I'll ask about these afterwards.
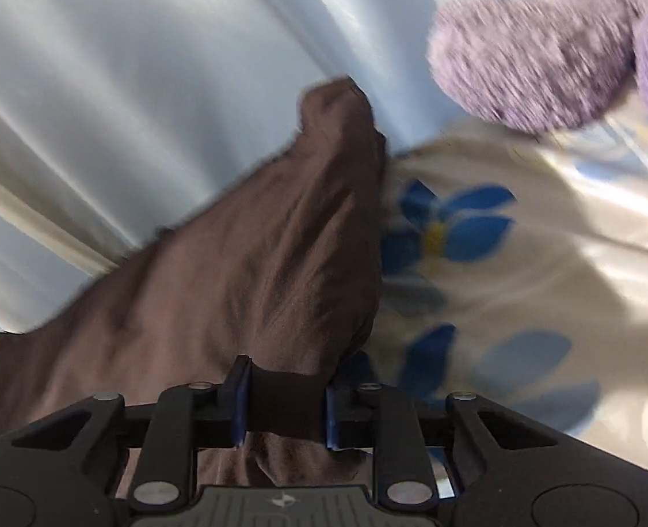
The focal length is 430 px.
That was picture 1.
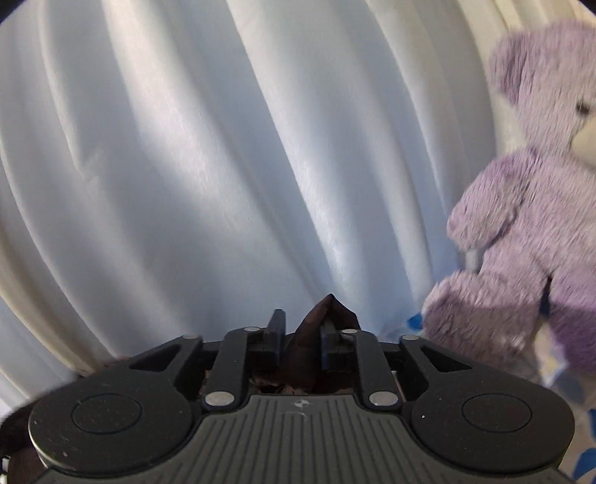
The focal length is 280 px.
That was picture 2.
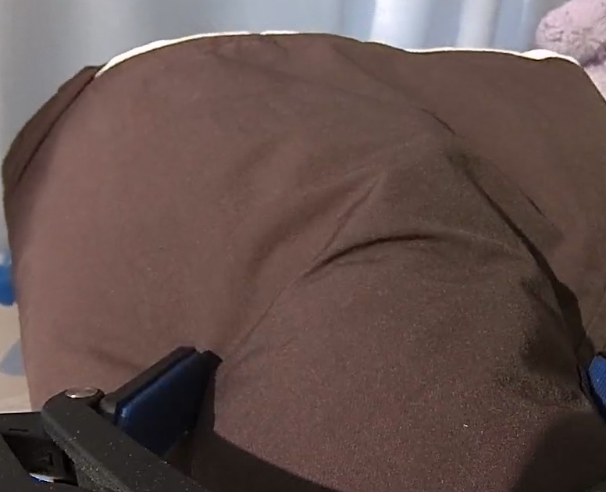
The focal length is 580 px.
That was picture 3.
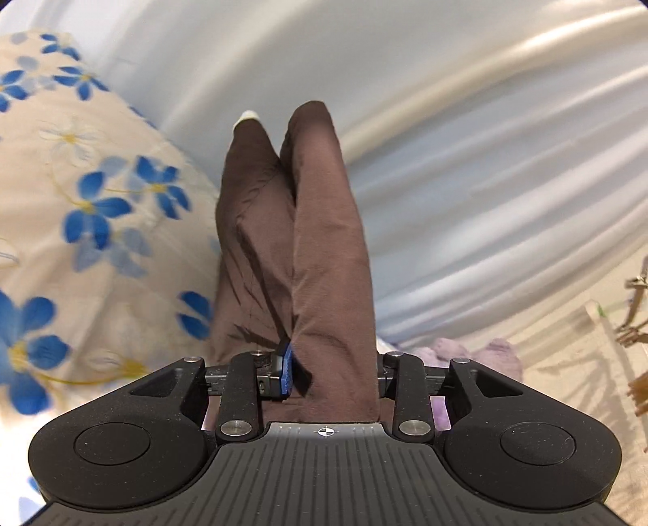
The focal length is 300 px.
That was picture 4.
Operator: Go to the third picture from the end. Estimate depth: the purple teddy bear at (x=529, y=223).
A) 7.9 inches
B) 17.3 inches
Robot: A
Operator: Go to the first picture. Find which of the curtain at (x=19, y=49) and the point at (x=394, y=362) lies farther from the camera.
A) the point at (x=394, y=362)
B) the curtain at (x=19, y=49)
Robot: B
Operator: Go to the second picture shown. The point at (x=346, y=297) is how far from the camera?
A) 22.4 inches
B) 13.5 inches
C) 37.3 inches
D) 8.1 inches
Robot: B
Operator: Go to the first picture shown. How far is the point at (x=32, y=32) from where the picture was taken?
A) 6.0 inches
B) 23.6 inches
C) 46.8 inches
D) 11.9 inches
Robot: D
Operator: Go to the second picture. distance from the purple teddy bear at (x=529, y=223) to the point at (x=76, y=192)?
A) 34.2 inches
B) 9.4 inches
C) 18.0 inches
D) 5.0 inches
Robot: C
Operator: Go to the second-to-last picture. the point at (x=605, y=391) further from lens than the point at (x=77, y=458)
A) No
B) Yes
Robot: B
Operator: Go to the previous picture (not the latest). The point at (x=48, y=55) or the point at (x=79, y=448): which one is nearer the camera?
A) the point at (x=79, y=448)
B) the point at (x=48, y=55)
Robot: A
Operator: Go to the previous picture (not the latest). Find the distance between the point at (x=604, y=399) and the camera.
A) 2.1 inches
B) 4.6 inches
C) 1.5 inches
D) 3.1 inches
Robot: B
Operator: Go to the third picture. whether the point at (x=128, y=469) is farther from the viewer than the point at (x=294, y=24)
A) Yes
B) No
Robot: B
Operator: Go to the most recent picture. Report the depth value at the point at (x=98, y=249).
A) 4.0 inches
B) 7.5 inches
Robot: B
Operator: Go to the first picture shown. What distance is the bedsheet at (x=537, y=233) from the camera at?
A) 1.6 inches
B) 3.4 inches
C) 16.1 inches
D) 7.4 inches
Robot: D
